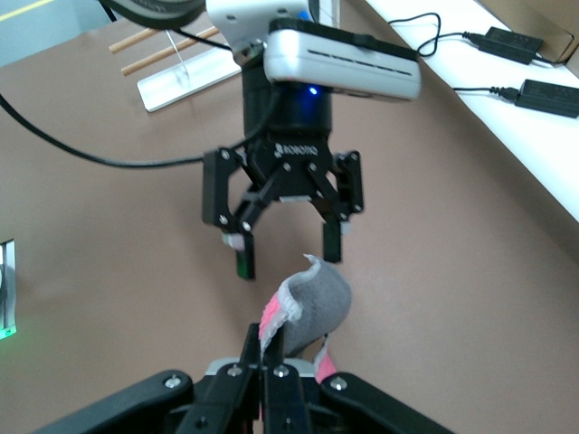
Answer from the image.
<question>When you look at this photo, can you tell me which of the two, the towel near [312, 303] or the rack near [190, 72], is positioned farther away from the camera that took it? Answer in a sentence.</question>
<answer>I'd go with the rack.</answer>
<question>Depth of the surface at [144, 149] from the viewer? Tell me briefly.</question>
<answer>Close to 29.9 in.</answer>
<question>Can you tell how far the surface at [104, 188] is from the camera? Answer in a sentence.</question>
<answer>Its depth is about 28.5 in.</answer>
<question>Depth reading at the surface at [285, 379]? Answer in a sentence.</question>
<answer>That's 4.5 in.</answer>
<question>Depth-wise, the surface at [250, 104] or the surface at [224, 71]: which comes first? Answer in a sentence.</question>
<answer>The surface at [250, 104] is the nearer one.</answer>
